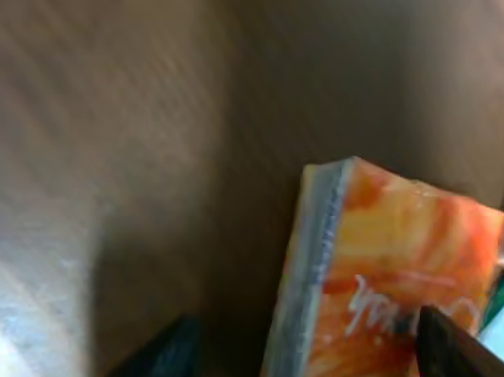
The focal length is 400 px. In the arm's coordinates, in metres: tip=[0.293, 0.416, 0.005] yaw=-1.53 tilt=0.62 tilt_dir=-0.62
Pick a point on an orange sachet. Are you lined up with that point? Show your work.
Orange sachet: pixel (382, 286)
Where the gripper would land if lowered straight down: (298, 344)
Error right in the picture ≈ 0.014 m
Error up in the picture ≈ 0.015 m
Picture right, in the arm's axes = (cos(yaw), sin(yaw)) = (cos(-1.53), sin(-1.53)) = (0.041, -0.999)
Picture up, in the arm's axes = (-sin(yaw), cos(yaw)) = (0.999, 0.041)
Move = error right * picture right + error up * picture up = 0.014 * (0.041, -0.999) + 0.015 * (0.999, 0.041) = (0.016, -0.013) m
Target = tip + move = (0.293, 0.416) + (0.016, -0.013) = (0.309, 0.403) m
Length of the move = sqrt(0.016^2 + (-0.013)^2) = 0.021 m
Lined up (within 0.02 m)? 0.021 >= 0.02, so no
